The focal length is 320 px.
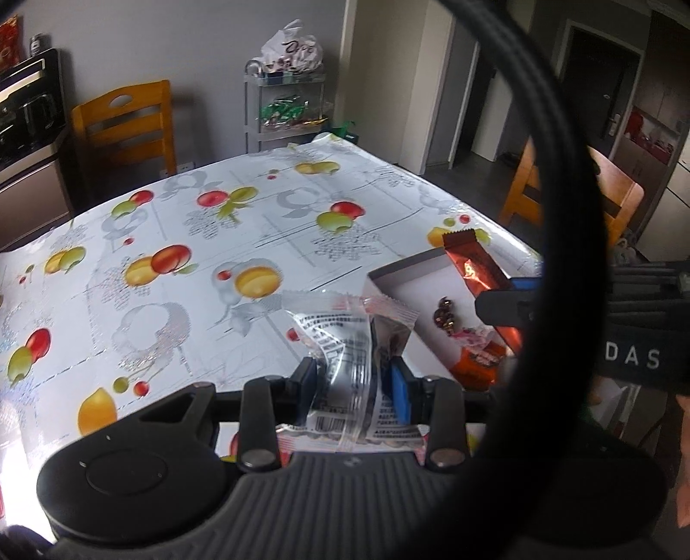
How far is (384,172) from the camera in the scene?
22.94 inches

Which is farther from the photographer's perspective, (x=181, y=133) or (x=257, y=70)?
(x=181, y=133)

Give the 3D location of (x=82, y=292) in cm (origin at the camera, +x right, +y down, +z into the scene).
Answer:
(-36.2, 0.7, 32.0)

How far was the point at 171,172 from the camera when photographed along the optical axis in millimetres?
1131

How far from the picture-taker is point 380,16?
1.451 m

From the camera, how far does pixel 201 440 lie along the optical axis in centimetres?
6.7

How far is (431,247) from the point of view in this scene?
0.455 meters

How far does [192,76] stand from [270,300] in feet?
4.183

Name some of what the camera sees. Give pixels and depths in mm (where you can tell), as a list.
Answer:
- orange pack [472,366]: 285 mm
- bar [469,262]: 165 mm
- pink-wrapped sweet [472,338]: 310 mm
- white box [403,280]: 377 mm
- black cable [556,215]
- clear snack packet [349,340]

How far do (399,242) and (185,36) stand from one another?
4.224 ft

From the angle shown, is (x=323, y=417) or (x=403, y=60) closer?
(x=323, y=417)

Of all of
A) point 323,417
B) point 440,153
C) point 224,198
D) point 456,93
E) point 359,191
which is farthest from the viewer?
point 440,153

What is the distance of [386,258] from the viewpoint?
0.424m

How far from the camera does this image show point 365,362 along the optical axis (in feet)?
0.443

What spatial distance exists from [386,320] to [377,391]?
0.123ft

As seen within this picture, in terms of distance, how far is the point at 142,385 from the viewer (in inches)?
10.05

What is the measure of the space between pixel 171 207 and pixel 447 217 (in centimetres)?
46.2

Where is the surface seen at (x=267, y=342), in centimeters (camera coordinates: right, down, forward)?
(-8.4, 5.6, 31.2)
